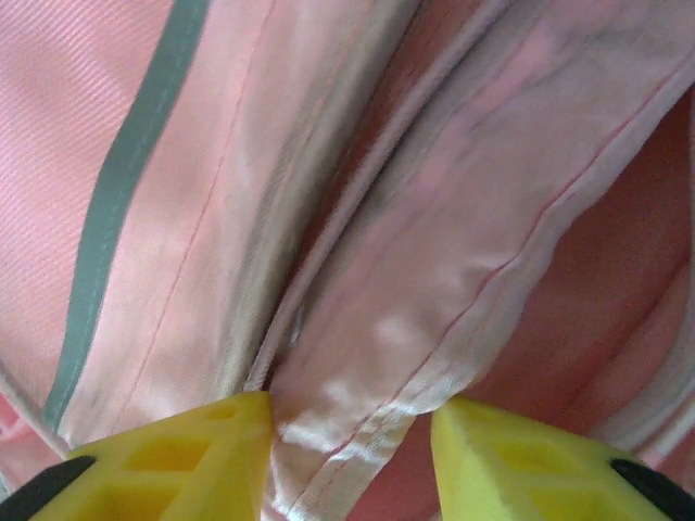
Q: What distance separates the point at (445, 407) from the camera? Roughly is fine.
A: 0.08m
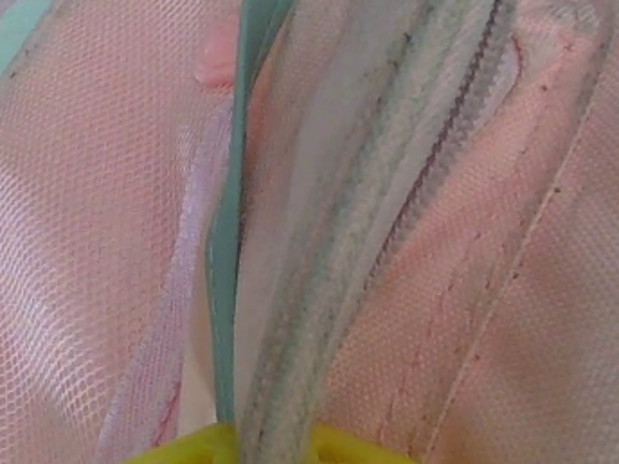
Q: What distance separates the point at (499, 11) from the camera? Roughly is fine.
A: 0.09m
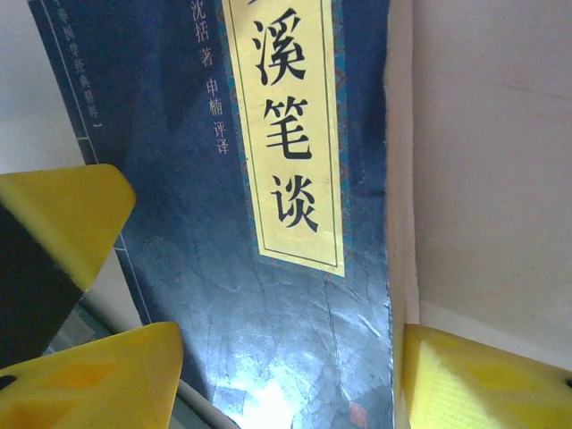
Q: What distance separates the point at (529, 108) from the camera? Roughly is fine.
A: 0.07m
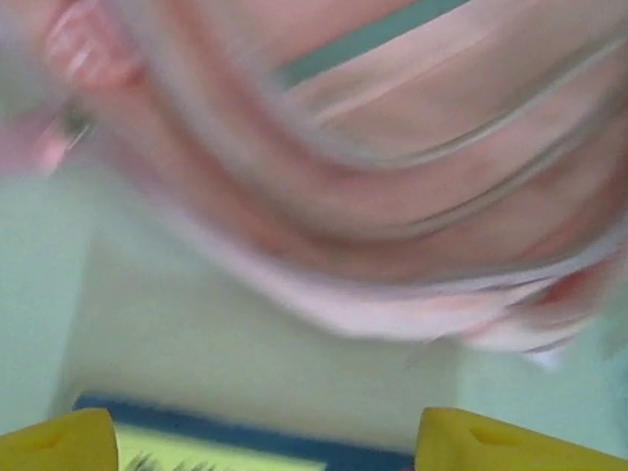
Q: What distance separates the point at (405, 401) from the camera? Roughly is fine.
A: 0.29m
